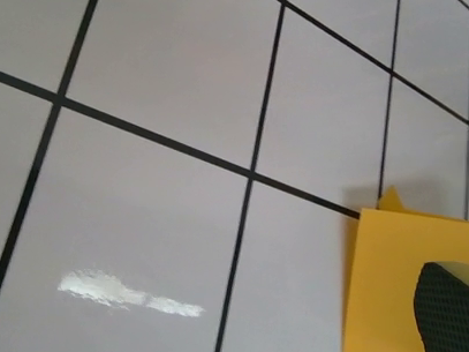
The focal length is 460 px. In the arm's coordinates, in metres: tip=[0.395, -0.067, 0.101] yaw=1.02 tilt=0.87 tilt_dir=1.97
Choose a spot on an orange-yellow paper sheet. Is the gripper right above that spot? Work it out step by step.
Orange-yellow paper sheet: at (398, 239)
Where the gripper would land: (56, 251)
Offset right in the image ≈ 0.184 m
Offset up in the image ≈ -0.001 m
Image right, in the arm's axes = (cos(yaw), sin(yaw)) = (cos(1.02), sin(1.02)) = (0.523, 0.852)
Image up, in the arm's axes = (-sin(yaw), cos(yaw)) = (-0.852, 0.523)
Move = offset right · image right + offset up · image up = 0.184 · (0.523, 0.852) + (-0.001) · (-0.852, 0.523) = (0.097, 0.156) m
Target = tip + move = (0.395, -0.067) + (0.097, 0.156) = (0.492, 0.089) m
Length of the move = √(0.097² + 0.156²) = 0.184 m
Lined up (within 0.02 m)? 0.184 ≥ 0.02, so no
